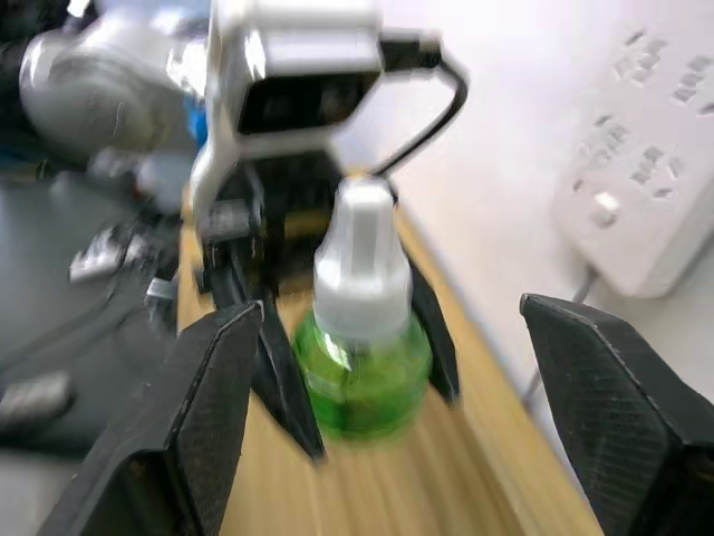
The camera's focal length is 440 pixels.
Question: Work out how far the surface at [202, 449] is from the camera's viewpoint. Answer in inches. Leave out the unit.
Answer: 2.5

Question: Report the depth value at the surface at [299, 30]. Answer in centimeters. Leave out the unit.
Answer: 12.0

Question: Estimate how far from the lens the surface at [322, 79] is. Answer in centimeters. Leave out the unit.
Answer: 12.5

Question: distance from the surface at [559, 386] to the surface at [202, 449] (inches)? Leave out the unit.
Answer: 2.7

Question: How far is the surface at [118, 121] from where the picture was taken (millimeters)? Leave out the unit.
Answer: 245

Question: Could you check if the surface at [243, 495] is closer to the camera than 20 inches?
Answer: yes

